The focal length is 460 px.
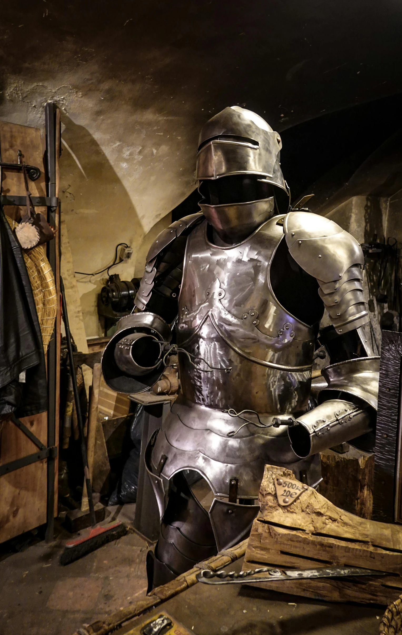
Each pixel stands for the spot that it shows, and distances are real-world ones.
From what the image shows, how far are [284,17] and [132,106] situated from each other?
921mm

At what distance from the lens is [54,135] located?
2359 mm

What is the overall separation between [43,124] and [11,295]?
3.21 ft

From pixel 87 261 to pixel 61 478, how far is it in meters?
1.46

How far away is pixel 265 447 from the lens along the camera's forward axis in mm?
1559

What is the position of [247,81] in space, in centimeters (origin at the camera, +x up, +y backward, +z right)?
(141, -273, 28)

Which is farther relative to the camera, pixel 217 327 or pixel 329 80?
pixel 329 80

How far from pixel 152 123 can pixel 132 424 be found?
195 centimetres

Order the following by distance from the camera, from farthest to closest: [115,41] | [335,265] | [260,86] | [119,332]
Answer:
[260,86], [115,41], [119,332], [335,265]

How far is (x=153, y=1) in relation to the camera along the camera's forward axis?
2072mm

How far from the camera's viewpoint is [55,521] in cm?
276

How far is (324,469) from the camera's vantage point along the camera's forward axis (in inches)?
89.7

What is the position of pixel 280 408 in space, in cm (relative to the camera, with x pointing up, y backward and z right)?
(-33, -163, 29)

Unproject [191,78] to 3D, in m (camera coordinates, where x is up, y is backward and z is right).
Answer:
(1.33, -2.53, -0.05)

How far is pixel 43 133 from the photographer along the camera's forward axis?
2.48 metres

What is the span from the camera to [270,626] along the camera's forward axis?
35.2 inches

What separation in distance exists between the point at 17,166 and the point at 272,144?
50.4 inches

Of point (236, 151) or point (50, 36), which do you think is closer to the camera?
point (236, 151)

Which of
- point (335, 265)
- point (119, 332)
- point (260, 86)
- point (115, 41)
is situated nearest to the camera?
point (335, 265)

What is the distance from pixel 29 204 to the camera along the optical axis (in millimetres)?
2275

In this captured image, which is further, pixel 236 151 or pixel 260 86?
pixel 260 86

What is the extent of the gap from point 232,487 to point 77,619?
118 centimetres

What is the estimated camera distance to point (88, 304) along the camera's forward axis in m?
3.35
